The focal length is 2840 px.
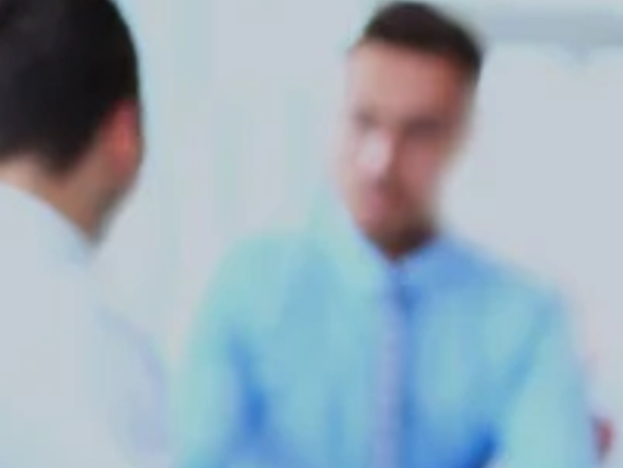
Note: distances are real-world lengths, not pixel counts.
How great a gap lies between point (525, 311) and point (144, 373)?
1606 mm

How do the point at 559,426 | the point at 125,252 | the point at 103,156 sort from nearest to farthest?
the point at 103,156
the point at 559,426
the point at 125,252

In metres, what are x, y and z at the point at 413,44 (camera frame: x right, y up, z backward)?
(0.17, 0.31, -4.76)

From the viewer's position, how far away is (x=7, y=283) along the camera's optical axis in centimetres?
328

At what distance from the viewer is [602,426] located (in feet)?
18.5

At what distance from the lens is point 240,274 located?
4.88m

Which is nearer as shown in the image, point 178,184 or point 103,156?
point 103,156

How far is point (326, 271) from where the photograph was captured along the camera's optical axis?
194 inches

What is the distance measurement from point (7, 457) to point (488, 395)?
1776 millimetres

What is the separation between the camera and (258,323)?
4.86 m

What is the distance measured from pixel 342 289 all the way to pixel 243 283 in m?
0.17

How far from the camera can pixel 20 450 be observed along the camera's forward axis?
3.16m

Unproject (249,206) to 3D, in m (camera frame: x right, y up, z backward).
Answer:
(-0.14, 0.06, -6.24)

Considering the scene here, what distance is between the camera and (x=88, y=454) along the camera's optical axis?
10.3 feet

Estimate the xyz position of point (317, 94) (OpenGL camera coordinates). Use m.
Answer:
(0.01, 0.31, -6.36)

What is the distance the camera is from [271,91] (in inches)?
248

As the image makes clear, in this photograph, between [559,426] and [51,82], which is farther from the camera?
[559,426]

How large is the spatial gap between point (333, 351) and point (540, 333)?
36 cm

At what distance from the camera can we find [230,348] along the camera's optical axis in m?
4.84

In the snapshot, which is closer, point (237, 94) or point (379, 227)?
point (379, 227)

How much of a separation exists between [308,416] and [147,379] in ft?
5.32

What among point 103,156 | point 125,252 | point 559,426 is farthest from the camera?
point 125,252

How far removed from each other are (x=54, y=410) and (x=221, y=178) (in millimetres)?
3001
